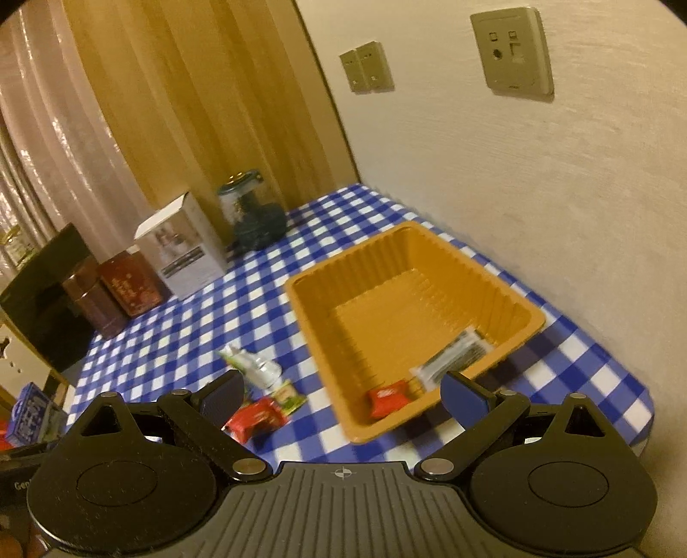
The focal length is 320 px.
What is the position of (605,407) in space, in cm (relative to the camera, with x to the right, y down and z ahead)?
(25.3, 10.7, 21.9)

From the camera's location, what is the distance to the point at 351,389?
31.0 cm

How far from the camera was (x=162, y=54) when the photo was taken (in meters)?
0.466

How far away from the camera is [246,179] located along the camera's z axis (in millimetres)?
608

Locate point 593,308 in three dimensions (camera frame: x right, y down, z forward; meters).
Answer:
(0.267, 0.012, 0.265)

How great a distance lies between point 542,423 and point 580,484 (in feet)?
0.110

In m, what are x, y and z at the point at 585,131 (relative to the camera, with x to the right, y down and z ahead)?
(0.201, -0.138, 0.183)

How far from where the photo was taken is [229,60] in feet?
1.758

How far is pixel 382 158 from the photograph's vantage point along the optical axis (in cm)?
61.4

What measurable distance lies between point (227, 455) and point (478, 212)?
433 millimetres

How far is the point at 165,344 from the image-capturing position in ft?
1.811

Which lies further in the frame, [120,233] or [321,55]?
[120,233]

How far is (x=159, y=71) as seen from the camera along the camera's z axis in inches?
19.12

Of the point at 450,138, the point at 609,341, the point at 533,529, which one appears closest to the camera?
the point at 533,529

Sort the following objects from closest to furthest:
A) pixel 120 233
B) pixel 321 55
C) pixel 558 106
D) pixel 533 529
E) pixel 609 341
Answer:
pixel 533 529 < pixel 558 106 < pixel 609 341 < pixel 321 55 < pixel 120 233

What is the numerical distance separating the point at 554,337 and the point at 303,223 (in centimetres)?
57.1

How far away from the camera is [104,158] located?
3.728 feet

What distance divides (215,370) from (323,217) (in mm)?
418

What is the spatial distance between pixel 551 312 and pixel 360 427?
26.4 cm

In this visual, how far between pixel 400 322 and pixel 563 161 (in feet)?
0.894

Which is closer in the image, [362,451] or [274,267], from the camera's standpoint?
[362,451]

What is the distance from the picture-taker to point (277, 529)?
4.1 cm

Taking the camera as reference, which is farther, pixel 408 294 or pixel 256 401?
pixel 408 294
